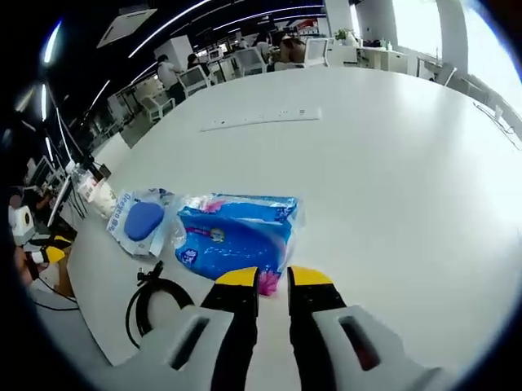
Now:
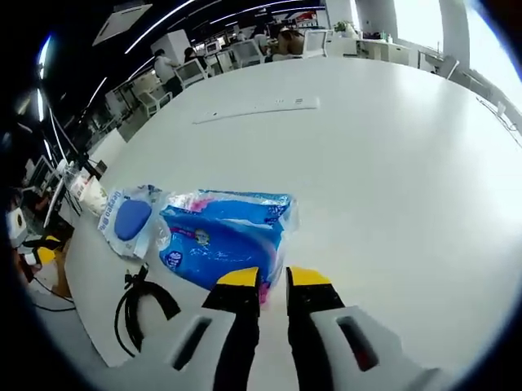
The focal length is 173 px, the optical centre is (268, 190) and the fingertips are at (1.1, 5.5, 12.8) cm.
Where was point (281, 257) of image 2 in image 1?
[290, 252]
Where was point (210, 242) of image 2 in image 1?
[224, 239]
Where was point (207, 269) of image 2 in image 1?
[222, 265]
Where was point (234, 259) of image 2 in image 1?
[248, 254]
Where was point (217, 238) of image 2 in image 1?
[232, 235]
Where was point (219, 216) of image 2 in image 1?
[234, 215]
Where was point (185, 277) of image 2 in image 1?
[200, 273]
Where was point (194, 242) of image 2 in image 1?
[209, 240]
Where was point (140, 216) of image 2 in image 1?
[153, 217]
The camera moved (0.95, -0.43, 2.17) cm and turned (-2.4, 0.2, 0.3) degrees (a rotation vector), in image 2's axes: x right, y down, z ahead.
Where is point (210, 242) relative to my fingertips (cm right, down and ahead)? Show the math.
Match in image 1: (224, 239)
Lens distortion: too large to triangulate
Depth ≈ 15.2 cm
Right of the camera ≈ -5.5 cm
Down from the camera ≈ 4.9 cm
Offset = (right, down, depth) - fingertips = (-5.5, 4.9, 15.2) - (1.1, 5.5, 12.8) = (-6.6, -0.6, 2.4) cm
Is that point where the fingertips would close? no
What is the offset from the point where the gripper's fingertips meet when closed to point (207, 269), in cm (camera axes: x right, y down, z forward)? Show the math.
Match in image 1: (222, 265)
Lens distortion: too large to triangulate
Depth ≈ 14.1 cm
Right of the camera ≈ -5.6 cm
Down from the camera ≈ 7.3 cm
Offset = (right, down, depth) - fingertips = (-5.6, 7.3, 14.1) - (1.1, 5.5, 12.8) = (-6.7, 1.8, 1.3) cm
Is that point where the fingertips would close? no
